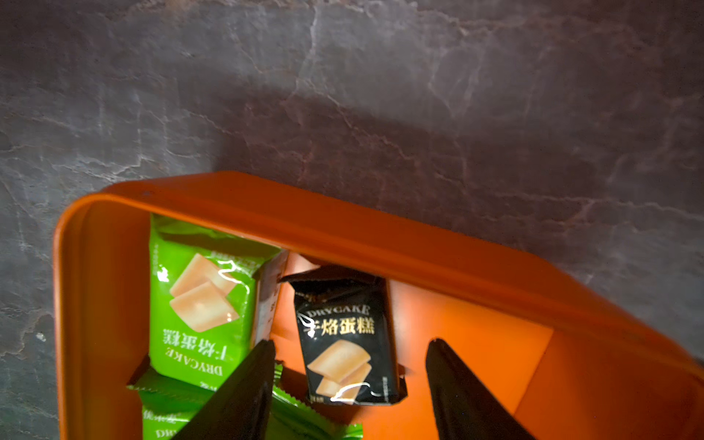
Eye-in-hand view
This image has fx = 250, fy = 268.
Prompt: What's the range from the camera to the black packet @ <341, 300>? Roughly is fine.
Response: ~111 millimeters

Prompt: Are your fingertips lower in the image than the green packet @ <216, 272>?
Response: Yes

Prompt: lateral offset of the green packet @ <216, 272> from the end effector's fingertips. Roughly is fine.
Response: Left by 53 millimeters

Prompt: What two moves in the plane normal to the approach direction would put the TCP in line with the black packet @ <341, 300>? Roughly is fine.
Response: Left by 4 millimeters and up by 7 millimeters

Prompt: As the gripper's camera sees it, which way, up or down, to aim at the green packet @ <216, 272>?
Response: Up

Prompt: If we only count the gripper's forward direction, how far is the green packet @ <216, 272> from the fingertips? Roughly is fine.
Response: ~16 millimeters

